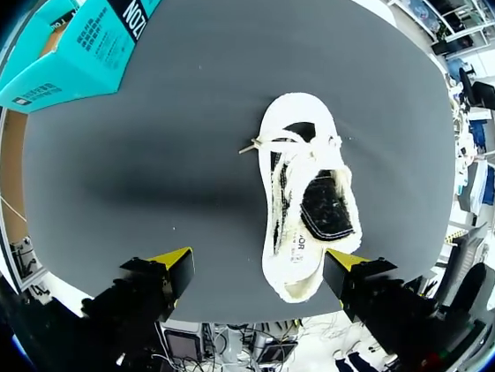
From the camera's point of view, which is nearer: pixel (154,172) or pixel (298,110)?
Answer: Pixel (298,110).
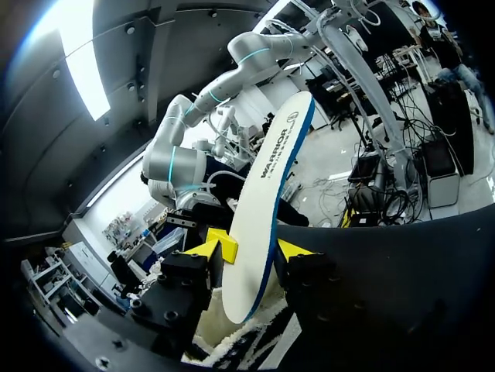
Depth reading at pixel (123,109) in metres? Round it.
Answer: 2.65 metres.
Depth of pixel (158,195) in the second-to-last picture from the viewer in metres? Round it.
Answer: 0.22 metres.
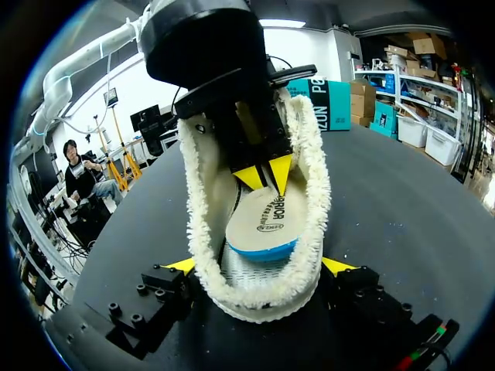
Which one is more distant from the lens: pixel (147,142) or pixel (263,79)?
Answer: Pixel (147,142).
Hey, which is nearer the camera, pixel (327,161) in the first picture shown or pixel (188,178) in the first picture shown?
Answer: Pixel (327,161) in the first picture shown.
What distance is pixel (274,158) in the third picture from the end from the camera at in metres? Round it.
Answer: 0.19 metres.
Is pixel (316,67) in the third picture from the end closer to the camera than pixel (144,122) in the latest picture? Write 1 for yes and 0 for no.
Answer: 1
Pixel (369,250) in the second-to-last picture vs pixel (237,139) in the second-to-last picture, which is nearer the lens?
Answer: Pixel (369,250) in the second-to-last picture.
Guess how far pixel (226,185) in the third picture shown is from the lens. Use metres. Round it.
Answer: 0.13 metres.
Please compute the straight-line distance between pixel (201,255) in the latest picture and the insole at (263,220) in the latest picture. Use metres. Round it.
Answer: 0.05 metres.
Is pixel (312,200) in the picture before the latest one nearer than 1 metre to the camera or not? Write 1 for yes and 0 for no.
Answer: 0
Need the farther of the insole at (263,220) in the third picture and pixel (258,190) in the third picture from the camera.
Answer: Pixel (258,190) in the third picture.
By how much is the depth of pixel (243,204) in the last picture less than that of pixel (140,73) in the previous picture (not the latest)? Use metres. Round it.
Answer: 1.97 metres.
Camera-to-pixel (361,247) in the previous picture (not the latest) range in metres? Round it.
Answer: 0.16 metres.
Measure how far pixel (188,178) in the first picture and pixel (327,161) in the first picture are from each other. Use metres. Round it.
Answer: 0.16 metres.
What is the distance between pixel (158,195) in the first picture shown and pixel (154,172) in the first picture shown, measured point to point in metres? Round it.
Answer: 0.03 metres.
